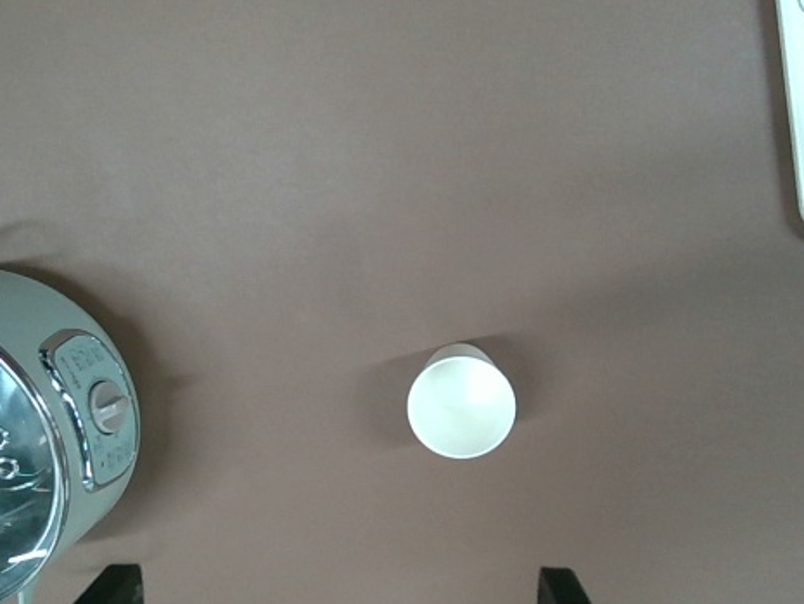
i wonder if the cup is wider than 4 inches
Format: JSON
Answer: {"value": false}
